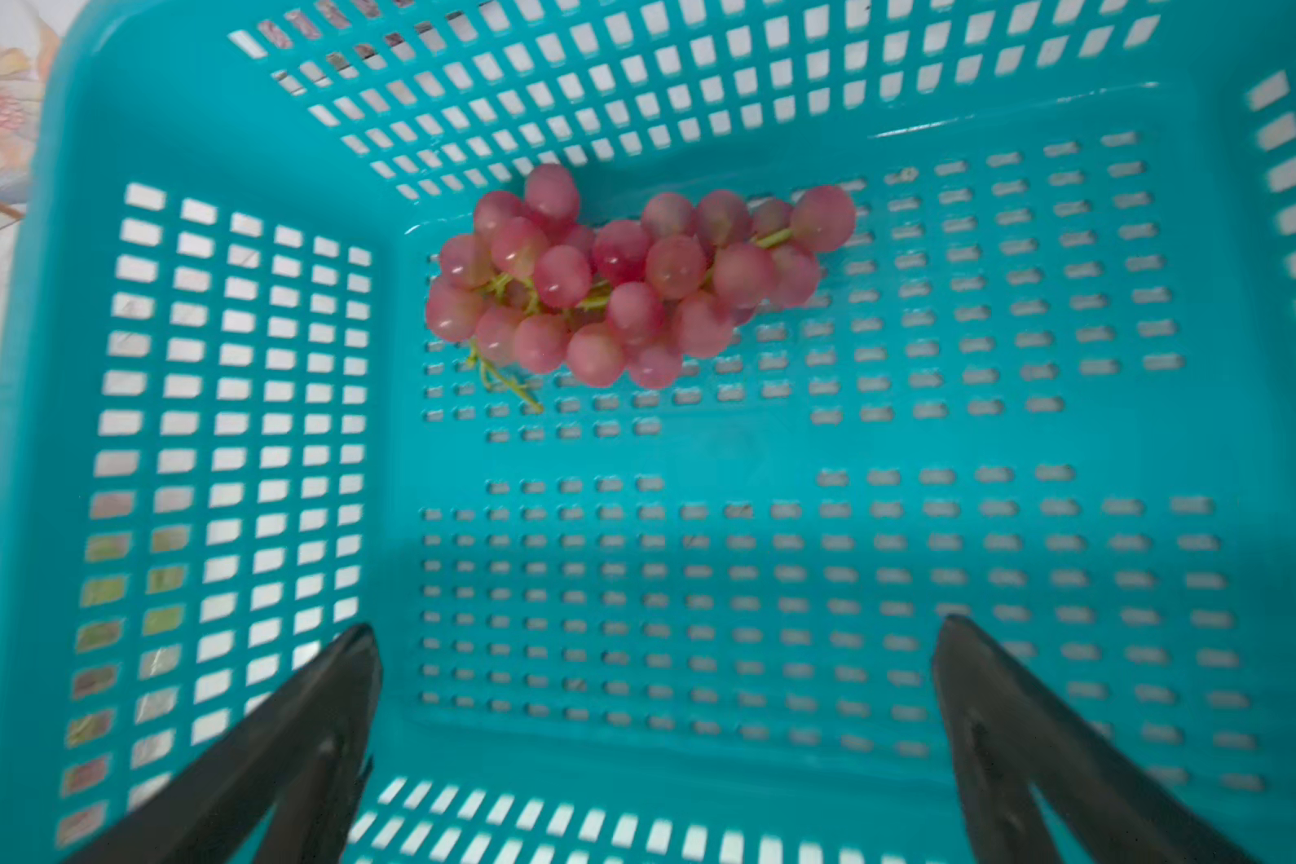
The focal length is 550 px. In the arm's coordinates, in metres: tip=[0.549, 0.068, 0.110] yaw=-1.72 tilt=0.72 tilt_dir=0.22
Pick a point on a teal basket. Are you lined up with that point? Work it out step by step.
Teal basket: at (9, 399)
Going straight down, the gripper lands at: (732, 576)
Gap right in the picture: about -0.168 m
Gap up in the picture: about 0.046 m
Picture right, in the arm's axes = (cos(yaw), sin(yaw)) = (cos(-1.72), sin(-1.72)) = (-0.149, -0.989)
Picture up, in the arm's axes = (-sin(yaw), cos(yaw)) = (0.989, -0.149)
Move = gap right * picture right + gap up * picture up = -0.168 * (-0.149, -0.989) + 0.046 * (0.989, -0.149) = (0.071, 0.159) m
New position = tip + move = (0.549, 0.068) + (0.071, 0.159) = (0.620, 0.227) m
Distance to move = sqrt(0.071^2 + 0.159^2) = 0.174 m
Lined up (within 0.02 m)? 0.174 >= 0.02, so no
